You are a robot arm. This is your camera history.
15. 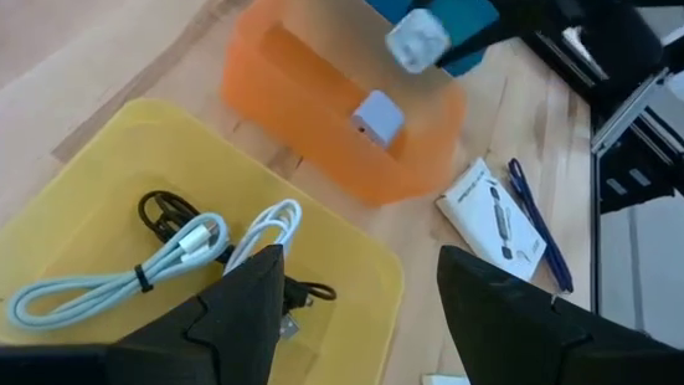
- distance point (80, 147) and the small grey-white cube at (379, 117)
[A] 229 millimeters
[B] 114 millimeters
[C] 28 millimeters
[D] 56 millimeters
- A
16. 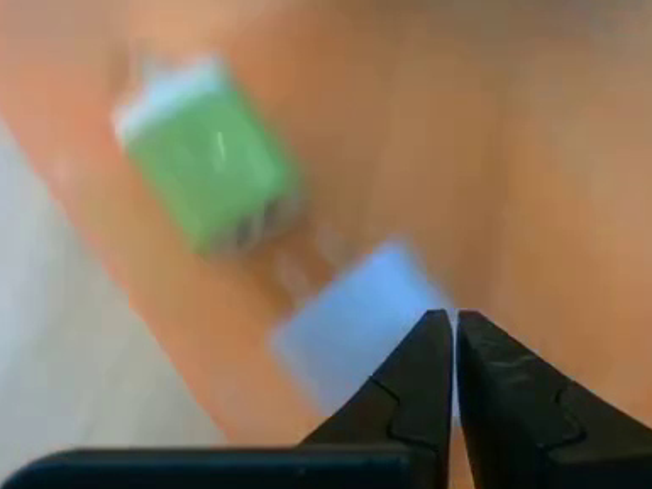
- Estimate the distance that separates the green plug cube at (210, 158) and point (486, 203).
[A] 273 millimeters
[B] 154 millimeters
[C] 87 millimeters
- C
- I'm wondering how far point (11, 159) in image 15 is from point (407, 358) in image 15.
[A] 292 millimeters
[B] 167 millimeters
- A
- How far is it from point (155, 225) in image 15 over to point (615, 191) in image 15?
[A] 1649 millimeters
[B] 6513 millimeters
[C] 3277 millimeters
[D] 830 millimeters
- D
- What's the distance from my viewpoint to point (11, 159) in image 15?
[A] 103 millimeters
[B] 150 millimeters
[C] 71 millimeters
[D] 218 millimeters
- D
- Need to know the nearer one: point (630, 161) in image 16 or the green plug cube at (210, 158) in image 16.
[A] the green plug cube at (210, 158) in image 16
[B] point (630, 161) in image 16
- A
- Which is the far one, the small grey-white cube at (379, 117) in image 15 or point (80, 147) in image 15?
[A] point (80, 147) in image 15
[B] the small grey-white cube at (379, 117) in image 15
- B
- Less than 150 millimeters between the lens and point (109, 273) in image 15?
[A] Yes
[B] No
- B
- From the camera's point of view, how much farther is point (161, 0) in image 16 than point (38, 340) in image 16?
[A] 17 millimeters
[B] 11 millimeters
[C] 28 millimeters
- C
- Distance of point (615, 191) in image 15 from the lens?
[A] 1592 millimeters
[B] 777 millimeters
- B
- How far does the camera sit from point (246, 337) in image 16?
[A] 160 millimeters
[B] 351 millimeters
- A
